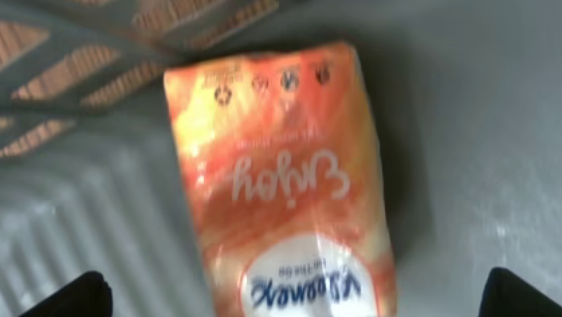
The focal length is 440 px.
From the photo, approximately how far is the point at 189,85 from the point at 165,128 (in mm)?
35

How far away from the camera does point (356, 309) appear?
4.57 inches

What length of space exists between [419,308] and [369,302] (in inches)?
1.38

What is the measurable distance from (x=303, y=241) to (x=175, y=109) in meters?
0.049

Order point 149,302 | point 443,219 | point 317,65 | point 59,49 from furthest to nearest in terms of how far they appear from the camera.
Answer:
point 149,302 > point 443,219 > point 317,65 > point 59,49

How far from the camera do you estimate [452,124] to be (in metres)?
0.128

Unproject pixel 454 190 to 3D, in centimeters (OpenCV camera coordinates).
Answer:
(5.2, 0.9, 13.2)

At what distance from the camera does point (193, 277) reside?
15.6 cm

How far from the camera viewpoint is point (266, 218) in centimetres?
11.5

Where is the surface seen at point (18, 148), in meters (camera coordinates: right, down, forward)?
(-0.082, -0.003, 0.135)

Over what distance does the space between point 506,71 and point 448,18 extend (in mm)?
22

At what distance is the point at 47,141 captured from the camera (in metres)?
0.141

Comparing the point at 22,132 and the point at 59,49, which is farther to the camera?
the point at 22,132

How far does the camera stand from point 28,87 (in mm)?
98

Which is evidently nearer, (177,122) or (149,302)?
(177,122)

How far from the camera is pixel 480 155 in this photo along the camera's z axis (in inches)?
5.05

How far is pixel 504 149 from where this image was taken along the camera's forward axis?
0.415 feet

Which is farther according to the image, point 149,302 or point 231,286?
point 149,302

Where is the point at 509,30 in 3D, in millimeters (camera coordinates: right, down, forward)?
(64, -36, 120)

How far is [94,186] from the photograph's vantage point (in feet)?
0.518

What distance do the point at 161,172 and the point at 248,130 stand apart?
0.052 metres

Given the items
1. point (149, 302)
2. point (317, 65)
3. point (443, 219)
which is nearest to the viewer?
point (317, 65)

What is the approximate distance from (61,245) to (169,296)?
4.7 centimetres
